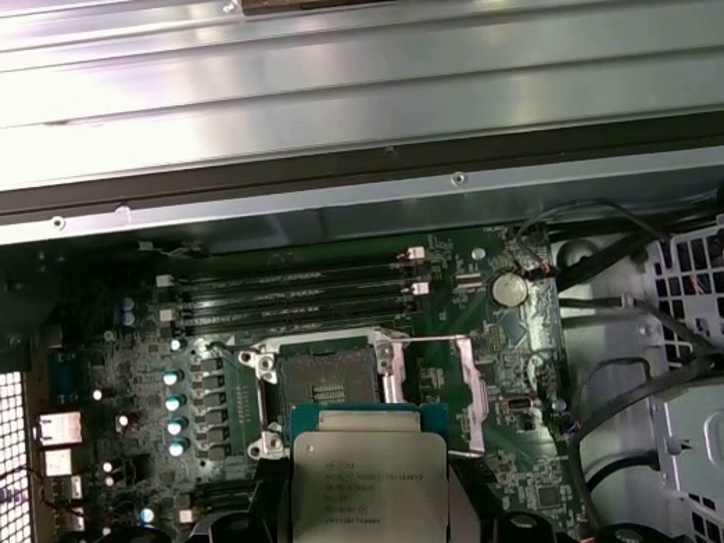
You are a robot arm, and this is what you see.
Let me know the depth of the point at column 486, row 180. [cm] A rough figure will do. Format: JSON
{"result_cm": 19}
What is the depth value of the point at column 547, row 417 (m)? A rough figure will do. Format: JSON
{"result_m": 0.33}
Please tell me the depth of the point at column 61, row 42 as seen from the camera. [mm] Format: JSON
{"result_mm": 369}
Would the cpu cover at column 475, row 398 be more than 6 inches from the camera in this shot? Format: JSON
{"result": true}
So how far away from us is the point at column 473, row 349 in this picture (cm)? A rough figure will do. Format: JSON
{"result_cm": 33}
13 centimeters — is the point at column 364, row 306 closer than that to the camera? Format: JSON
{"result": false}
